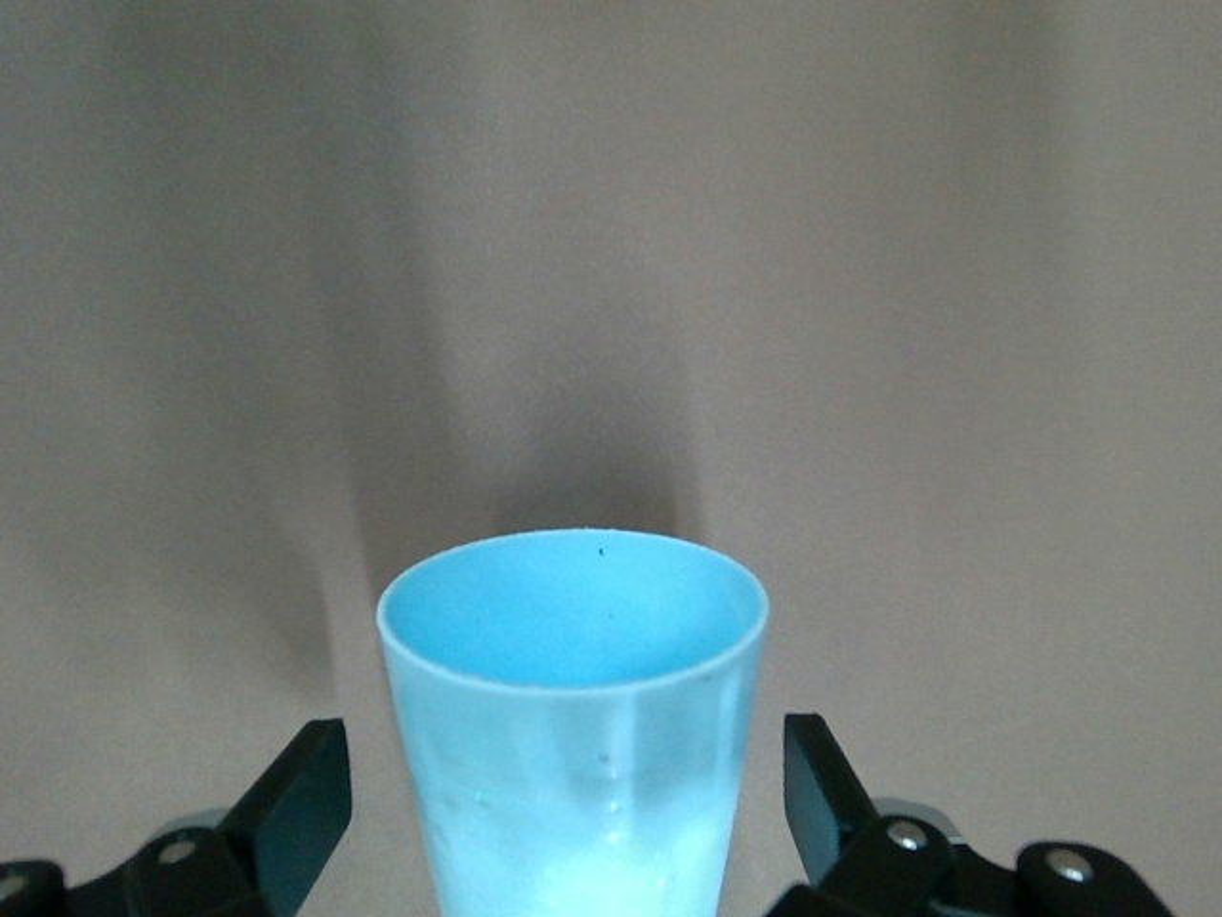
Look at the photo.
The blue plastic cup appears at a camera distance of 12 cm.
